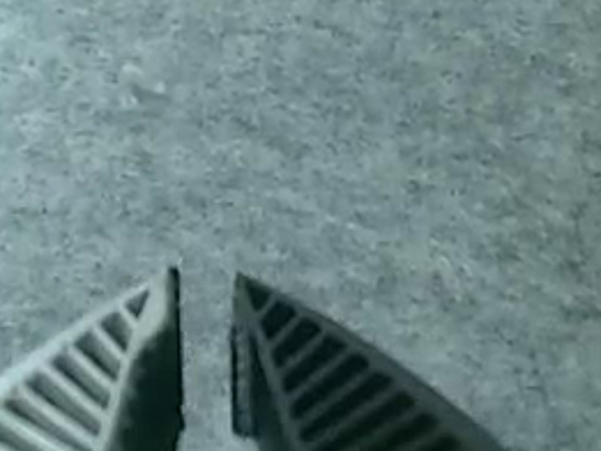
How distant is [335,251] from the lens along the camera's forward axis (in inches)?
12.13

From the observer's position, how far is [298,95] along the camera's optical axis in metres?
0.343

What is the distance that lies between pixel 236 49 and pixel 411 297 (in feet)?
0.361

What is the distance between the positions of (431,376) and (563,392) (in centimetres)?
3.6

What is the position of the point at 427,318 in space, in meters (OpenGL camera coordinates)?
(0.036, -0.026, -0.298)

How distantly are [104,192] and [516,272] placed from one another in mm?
126

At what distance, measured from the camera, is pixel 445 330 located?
0.974 feet

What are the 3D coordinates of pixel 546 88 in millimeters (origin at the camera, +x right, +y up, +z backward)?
(86, 48, -359)

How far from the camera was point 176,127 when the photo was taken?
329 millimetres

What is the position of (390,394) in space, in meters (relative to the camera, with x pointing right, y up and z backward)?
(0.009, -0.018, -0.110)

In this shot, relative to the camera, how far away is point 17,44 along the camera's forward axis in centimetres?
34.3

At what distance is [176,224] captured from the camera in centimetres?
30.7

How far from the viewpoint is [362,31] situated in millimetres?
365

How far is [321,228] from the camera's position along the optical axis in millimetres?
312

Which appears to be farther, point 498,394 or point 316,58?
point 316,58

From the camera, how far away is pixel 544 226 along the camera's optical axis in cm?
32.3

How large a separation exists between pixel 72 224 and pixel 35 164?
2.6cm

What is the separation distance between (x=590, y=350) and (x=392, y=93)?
10.7cm

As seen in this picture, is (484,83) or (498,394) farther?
(484,83)
